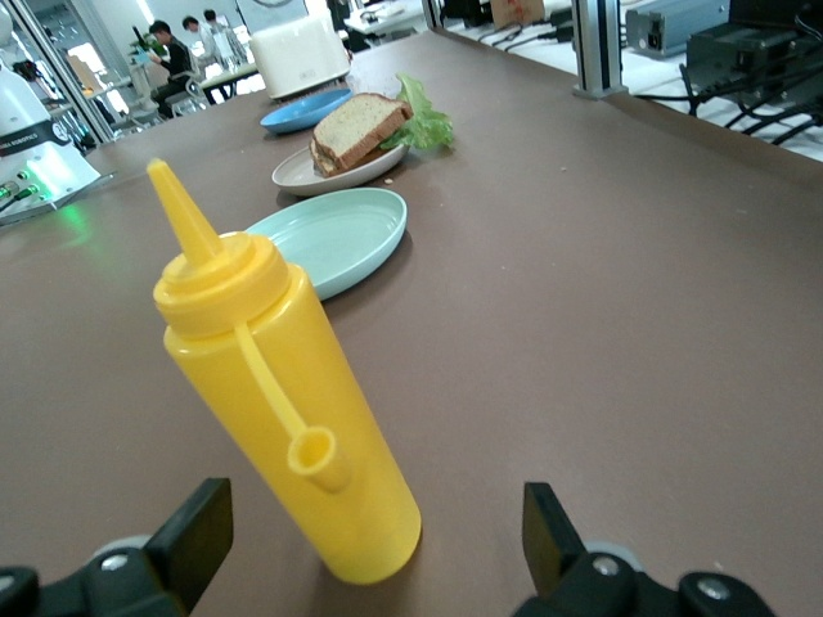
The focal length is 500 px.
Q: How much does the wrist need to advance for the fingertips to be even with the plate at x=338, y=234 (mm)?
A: About 340mm.
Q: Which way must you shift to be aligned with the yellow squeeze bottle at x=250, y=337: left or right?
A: Left for the yellow squeeze bottle at x=250, y=337.
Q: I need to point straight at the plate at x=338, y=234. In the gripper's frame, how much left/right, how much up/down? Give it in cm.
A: It's 6.0cm left and 9.6cm up.
